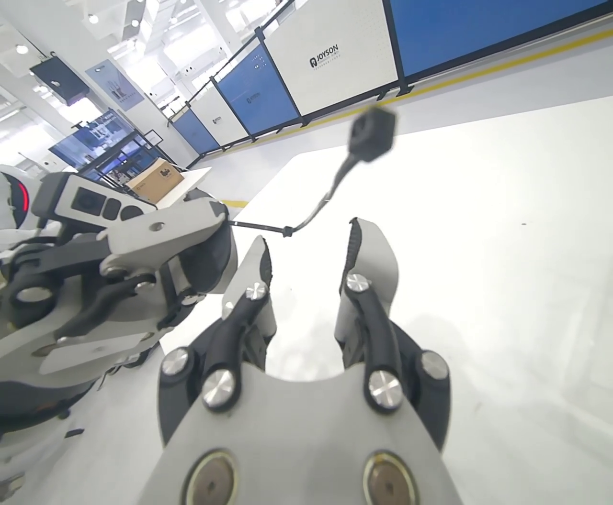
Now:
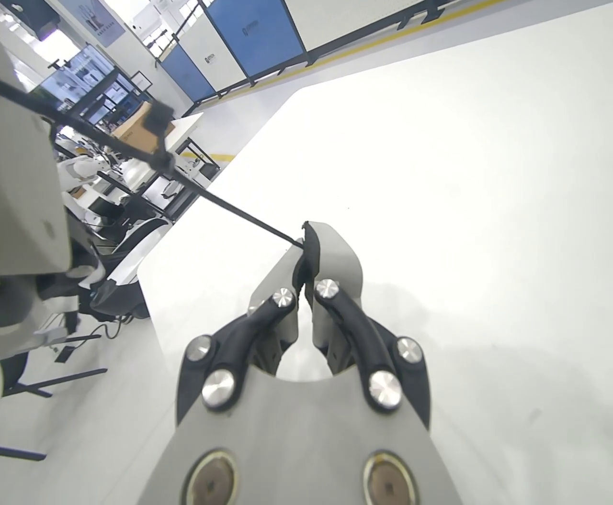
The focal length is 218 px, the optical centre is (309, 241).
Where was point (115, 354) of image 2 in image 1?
[96, 409]
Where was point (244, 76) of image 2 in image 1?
[246, 134]
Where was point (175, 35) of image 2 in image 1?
[188, 102]
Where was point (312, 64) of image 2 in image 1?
[306, 125]
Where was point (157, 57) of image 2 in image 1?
[169, 118]
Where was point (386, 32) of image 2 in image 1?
[368, 102]
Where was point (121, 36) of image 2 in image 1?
[140, 102]
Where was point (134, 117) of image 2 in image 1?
[148, 171]
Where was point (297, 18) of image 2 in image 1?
[293, 91]
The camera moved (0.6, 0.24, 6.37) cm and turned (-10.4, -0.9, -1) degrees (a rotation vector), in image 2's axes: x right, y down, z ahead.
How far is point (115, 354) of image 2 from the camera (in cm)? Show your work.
Match in image 1: (96, 409)
Lens distortion: too large to triangulate
Depth by eye: about 163.1 cm
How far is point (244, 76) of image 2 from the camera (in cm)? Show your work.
Match in image 1: (246, 134)
Lens distortion: small
Corrected for the turn = (246, 134) rotated by (10.4, 0.9, 1) degrees = (245, 79)
Parallax in y = 79 - 76 = 3 px, too small to triangulate
Depth by eye: about 323.4 cm
